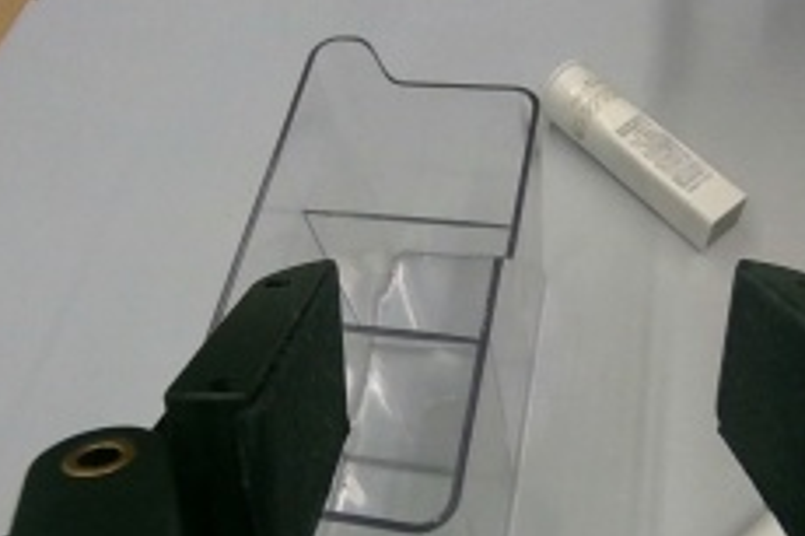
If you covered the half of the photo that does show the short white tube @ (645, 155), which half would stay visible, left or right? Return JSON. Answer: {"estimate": "left"}
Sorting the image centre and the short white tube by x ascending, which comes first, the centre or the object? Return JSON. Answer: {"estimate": "the centre"}
